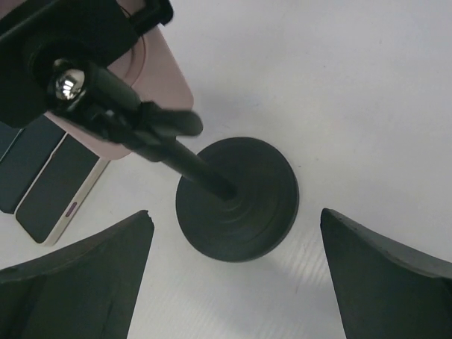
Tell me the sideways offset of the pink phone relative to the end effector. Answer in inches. 1.9 to the left
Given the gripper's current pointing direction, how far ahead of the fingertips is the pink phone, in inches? 2.6
